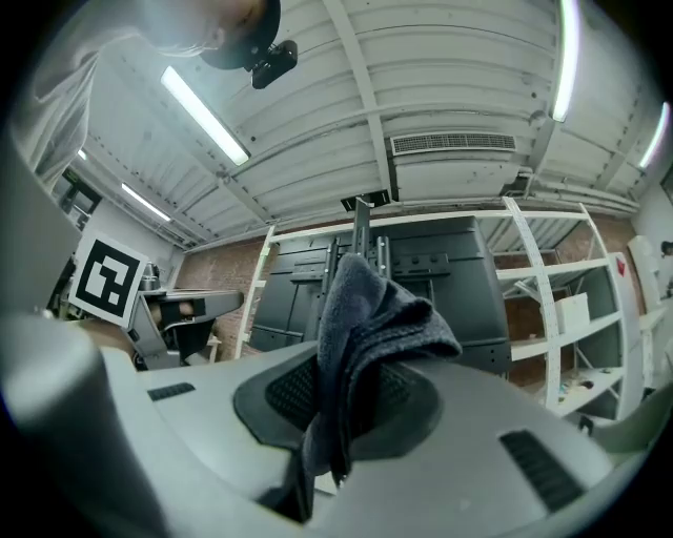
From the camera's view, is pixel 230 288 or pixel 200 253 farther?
pixel 200 253

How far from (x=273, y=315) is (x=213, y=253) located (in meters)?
3.600

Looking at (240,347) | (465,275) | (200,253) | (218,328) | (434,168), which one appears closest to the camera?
(465,275)

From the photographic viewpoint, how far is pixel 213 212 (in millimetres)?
2666

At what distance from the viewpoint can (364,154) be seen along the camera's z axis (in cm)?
155.4

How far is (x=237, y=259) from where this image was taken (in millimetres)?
2653

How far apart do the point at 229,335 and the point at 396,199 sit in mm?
2982

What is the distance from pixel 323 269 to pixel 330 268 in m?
0.072

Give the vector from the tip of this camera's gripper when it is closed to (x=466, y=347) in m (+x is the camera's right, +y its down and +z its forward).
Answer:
(0.431, 0.222, 0.309)

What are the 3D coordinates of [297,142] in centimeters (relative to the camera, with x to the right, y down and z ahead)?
(-48.7, -138.3, 147.4)

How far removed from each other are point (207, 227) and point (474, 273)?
4.725 meters

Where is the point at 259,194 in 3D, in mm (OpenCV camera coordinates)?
(-1311, -1145, 2263)

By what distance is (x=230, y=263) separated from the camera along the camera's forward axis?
2680mm

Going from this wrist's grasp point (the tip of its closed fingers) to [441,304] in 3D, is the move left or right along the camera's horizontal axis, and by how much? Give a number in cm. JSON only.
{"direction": "right", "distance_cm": 37.3}

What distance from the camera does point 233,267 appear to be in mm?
2576

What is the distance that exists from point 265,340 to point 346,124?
1908 millimetres

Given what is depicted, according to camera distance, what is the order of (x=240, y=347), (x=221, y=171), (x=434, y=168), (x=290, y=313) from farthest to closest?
(x=221, y=171) > (x=434, y=168) > (x=240, y=347) > (x=290, y=313)

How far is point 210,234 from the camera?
11.275 feet

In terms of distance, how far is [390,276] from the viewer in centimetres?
51.5

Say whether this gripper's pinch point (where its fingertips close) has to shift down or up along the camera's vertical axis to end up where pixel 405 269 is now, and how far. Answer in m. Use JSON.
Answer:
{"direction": "up", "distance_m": 0.040}

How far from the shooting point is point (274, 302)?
31.90 inches

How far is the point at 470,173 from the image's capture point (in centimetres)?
118.8

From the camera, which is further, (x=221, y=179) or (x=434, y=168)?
(x=221, y=179)

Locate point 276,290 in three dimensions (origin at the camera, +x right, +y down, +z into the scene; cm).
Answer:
(-36.4, 13.9, 85.0)

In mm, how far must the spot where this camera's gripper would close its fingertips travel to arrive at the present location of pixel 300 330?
634

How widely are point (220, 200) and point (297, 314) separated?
9.571 feet

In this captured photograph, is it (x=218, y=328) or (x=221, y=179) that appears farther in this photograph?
(x=218, y=328)
